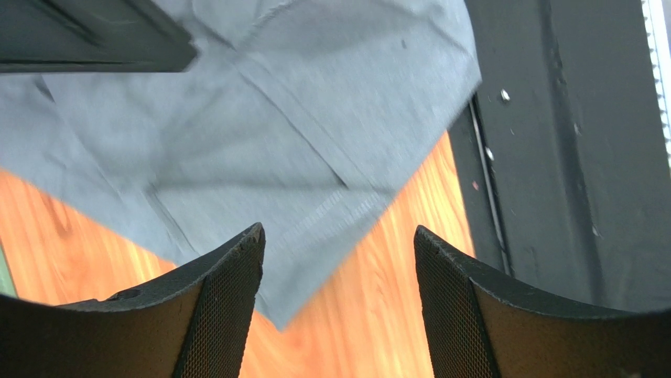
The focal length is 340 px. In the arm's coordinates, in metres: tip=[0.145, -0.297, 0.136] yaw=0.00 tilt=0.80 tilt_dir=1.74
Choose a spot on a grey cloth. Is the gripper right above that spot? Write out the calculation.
Grey cloth: at (280, 138)
Where the gripper would land: (365, 204)
Gap right in the image ≈ -0.069 m
Gap up in the image ≈ 0.051 m
Image right, in the arm's axes = (cos(yaw), sin(yaw)) = (cos(0.00), sin(0.00)) = (1.000, 0.000)
Image up, in the arm's axes = (-sin(yaw), cos(yaw)) = (0.000, 1.000)
Move = gap right · image right + gap up · image up = -0.069 · (1.000, 0.000) + 0.051 · (0.000, 1.000) = (-0.069, 0.051) m
Target = tip + move = (0.145, -0.297) + (-0.069, 0.051) = (0.076, -0.246) m
Length of the move = √((-0.069)² + 0.051²) = 0.086 m
Lined up (within 0.02 m)? 0.086 ≥ 0.02, so no
